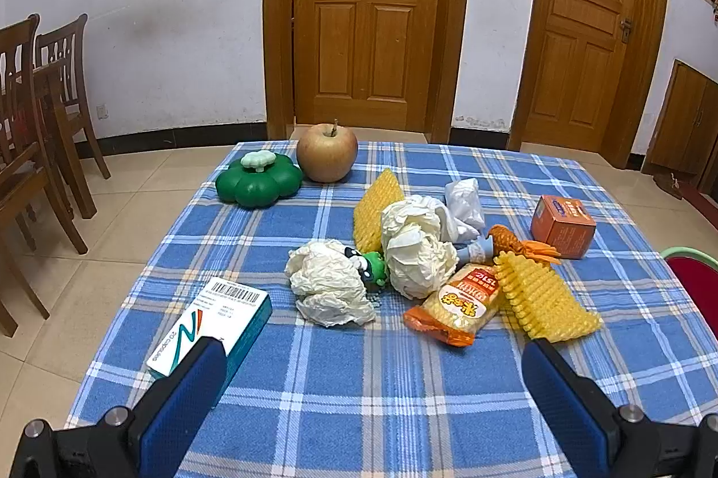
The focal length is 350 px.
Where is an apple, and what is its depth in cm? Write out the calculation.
Pixel: (328, 148)
Opposite edges: (310, 178), (340, 126)
Apparent size = sqrt((340 - 310)^2 + (178 - 126)^2) = 60 px
Actual size ≈ 6.9 cm
Depth = focal length * actual size / apparent size = 350 * 6.9 / 60 = 40.2 cm
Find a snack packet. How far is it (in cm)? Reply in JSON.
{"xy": [452, 313], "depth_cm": 22.5}
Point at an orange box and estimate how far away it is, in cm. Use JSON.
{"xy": [560, 223], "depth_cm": 28.8}
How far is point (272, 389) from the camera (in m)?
0.193
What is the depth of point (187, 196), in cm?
139.9
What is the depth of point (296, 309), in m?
0.248
